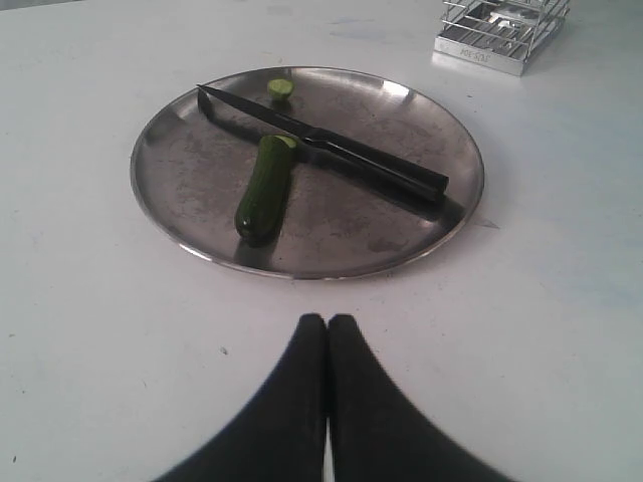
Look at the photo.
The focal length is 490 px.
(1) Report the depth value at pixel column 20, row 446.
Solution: approx. 222 millimeters
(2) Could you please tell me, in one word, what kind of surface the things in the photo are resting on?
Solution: Table
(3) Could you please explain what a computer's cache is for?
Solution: A cache keeps frequently used data close at hand so that it can be accessed more quickly.
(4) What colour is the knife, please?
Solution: Black
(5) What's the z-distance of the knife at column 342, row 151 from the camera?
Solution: approx. 364 millimeters
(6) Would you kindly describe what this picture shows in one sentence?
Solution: A round metal tray holding a black knife, a cut cucumber and a small cut piece sits on a pale surface, with part of a metal rack behind it and dark gripper fingers in the foreground.
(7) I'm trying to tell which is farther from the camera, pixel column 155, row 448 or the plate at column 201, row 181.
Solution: the plate at column 201, row 181
